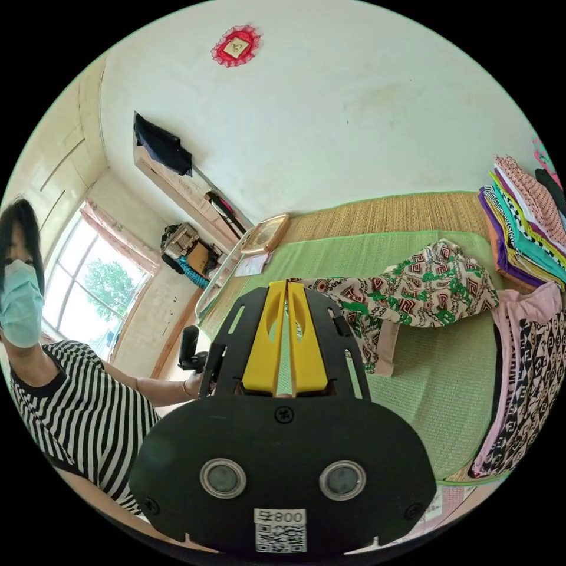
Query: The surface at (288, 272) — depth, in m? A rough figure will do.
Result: Roughly 0.90m.
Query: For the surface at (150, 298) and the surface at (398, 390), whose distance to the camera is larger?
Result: The surface at (150, 298).
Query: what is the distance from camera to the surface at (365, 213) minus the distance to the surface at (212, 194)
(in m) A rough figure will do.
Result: Roughly -0.63m.
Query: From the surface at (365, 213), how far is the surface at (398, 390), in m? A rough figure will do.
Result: Roughly 0.78m.
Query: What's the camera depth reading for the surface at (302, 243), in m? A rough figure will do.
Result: Roughly 0.95m.
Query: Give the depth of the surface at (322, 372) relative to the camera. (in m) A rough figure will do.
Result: Roughly 0.06m.
